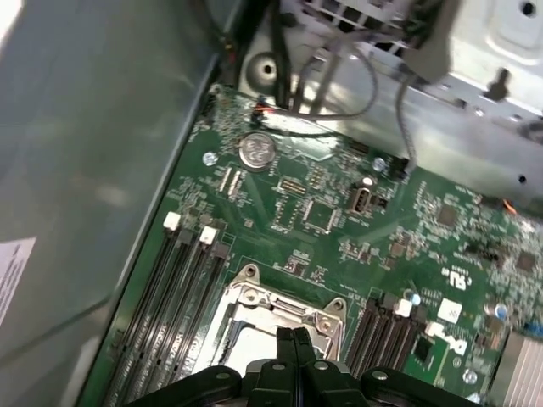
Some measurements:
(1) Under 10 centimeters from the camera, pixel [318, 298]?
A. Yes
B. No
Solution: B.
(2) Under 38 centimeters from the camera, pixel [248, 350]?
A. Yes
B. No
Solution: A.
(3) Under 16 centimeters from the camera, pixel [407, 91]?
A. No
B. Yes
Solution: A.
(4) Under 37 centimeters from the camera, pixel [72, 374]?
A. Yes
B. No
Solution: A.
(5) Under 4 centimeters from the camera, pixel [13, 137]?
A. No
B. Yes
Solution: A.
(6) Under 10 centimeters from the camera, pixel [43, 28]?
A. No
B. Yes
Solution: B.
